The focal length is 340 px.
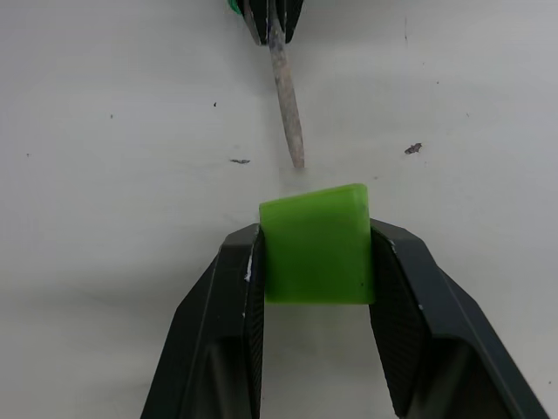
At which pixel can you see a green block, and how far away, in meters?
[316, 246], 0.084 meters

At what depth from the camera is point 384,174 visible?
0.366ft

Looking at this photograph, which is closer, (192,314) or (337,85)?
(192,314)

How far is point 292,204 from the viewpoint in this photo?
8.7cm

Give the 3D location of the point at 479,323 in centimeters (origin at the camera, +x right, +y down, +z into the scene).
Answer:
(3.6, 2.1, 6.0)

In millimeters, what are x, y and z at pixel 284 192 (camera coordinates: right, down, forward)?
(2, -5, 107)

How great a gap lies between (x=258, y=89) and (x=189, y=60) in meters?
0.025

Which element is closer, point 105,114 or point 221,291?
point 221,291

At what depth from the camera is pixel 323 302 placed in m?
0.083

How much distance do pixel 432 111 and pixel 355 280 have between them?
0.239 ft

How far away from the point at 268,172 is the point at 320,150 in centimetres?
1.9

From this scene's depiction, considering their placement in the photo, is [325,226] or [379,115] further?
[379,115]

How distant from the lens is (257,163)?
0.108 m

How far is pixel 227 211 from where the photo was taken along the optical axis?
10.5 cm

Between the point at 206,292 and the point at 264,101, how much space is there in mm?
69

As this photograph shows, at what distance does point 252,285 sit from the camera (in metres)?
0.069

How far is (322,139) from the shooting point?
0.366ft

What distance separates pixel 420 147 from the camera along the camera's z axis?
11.5cm
